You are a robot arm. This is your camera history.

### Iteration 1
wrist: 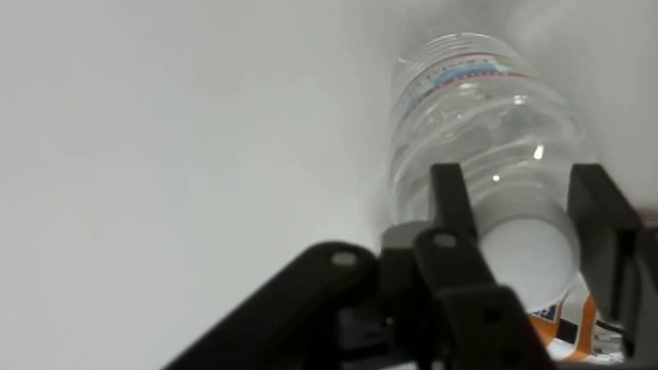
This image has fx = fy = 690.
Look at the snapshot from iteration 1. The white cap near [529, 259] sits 6.1 inches from the camera.
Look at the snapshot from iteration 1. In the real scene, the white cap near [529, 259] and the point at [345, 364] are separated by 2.2 inches, point to point.

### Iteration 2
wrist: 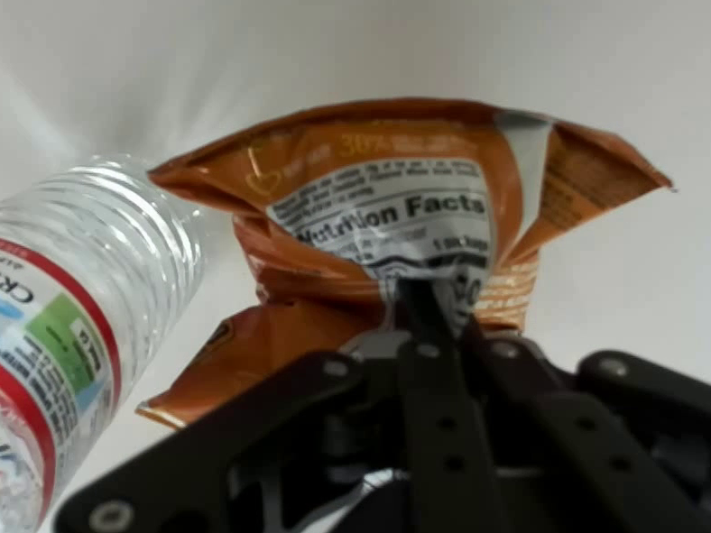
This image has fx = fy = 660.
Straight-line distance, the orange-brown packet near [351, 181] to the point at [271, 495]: 2.8 inches.
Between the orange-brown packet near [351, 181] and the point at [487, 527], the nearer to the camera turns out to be the point at [487, 527].

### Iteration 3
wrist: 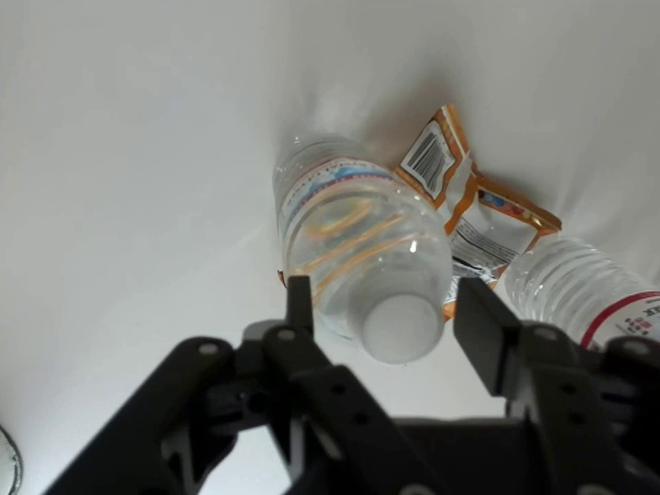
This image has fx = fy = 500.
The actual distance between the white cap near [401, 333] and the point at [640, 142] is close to 11.2 inches.
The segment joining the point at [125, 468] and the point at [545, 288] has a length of 11.5 inches.
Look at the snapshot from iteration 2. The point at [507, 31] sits 8.5 inches from the camera.
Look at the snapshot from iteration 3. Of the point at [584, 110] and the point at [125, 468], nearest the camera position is the point at [125, 468].
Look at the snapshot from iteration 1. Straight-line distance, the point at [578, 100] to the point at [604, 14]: 1.8 inches.
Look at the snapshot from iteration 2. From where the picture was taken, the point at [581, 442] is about 3.8 inches away.
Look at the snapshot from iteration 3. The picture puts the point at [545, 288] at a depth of 12.6 inches.
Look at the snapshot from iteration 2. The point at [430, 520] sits 3.0 inches from the camera.
